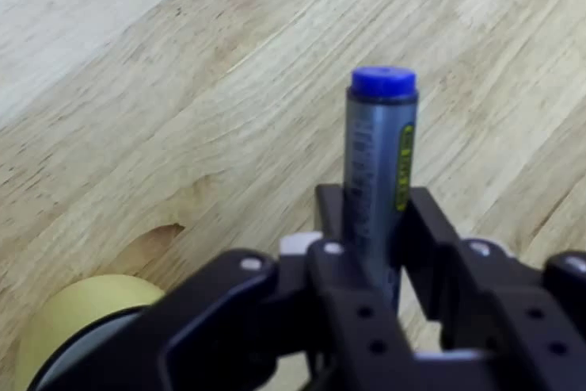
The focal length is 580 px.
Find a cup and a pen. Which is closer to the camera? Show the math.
Cup: at (78, 310), depth ~ 24.7 cm
Pen: at (379, 149), depth ~ 15.1 cm
Comparison: 15.1 < 24.7
Closer: pen
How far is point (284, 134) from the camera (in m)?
0.349
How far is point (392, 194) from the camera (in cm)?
15.6
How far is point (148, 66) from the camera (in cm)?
31.1
